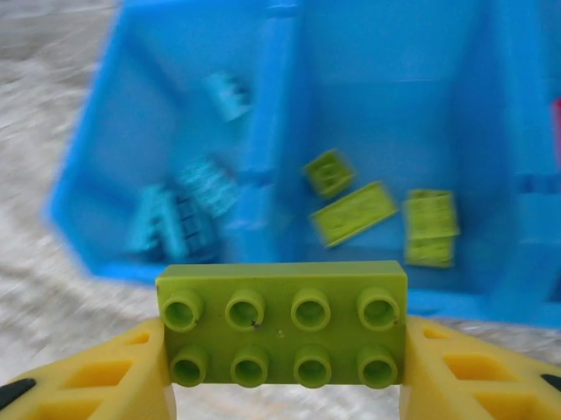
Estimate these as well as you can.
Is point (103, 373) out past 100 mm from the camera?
nope

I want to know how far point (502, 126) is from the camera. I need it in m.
That's 0.197 m.

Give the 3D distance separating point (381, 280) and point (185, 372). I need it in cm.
approx 5.6 cm

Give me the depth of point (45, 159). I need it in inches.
Depth: 16.1 in.

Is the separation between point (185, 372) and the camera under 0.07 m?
nope

